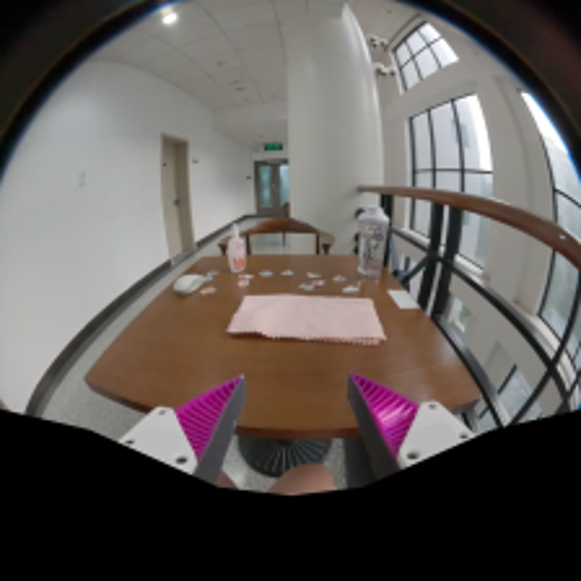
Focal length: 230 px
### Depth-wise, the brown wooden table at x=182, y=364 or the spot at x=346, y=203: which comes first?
brown wooden table at x=182, y=364

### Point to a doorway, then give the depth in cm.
x=271, y=188, 710 cm

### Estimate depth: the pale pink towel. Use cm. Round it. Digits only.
46

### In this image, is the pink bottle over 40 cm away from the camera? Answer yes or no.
yes

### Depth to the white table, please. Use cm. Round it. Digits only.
no white table visible

